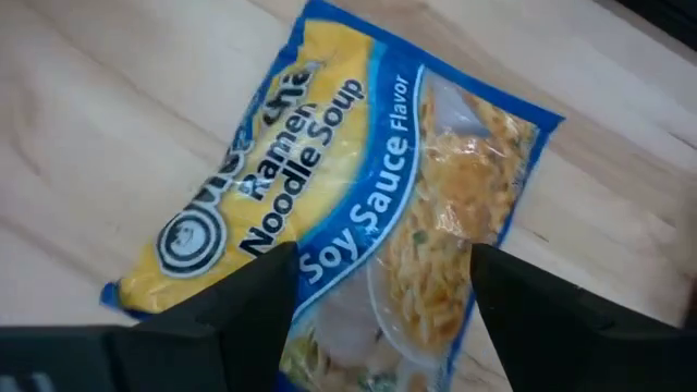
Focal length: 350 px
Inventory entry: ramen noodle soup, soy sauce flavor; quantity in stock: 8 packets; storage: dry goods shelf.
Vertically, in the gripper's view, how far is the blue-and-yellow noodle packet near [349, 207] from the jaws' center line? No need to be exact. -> Up 1 cm.
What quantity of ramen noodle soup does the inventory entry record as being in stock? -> The inventory entry records 8 packets in stock.
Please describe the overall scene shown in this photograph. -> A blue and yellow packet of soy sauce flavor ramen noodle soup lies at an angle on a pale surface with a wood-grain pattern. Two dark gripper fingers extend into the lower part of the view, in front of the packet. Other dark shapes are partly visible at the right side and the upper right corner.
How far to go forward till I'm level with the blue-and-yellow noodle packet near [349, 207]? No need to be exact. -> 1 cm.
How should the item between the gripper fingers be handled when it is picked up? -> It should be grasped gently, so that the contents are not crushed and the wrapper is not torn.
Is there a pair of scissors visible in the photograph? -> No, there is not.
